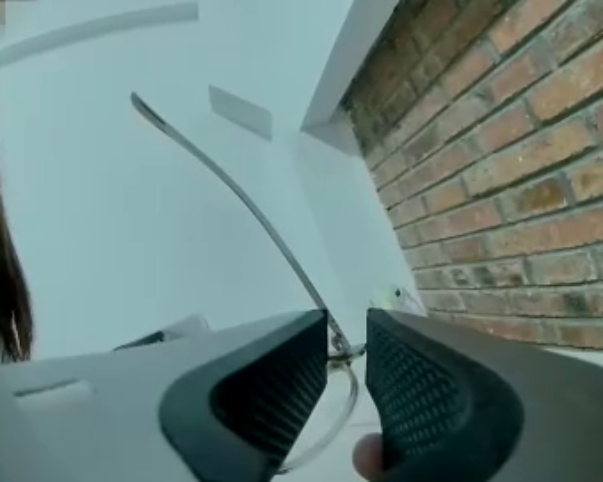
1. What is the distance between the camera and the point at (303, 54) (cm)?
Approximately 53.5 cm.
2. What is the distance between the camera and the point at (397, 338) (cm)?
Approximately 8.7 cm.
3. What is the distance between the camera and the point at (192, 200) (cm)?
Approximately 80.7 cm.
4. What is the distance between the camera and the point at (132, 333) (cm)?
Approximately 74.8 cm.
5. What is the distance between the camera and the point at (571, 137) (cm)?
Approximately 21.8 cm.
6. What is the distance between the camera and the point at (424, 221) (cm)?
Approximately 58.4 cm.
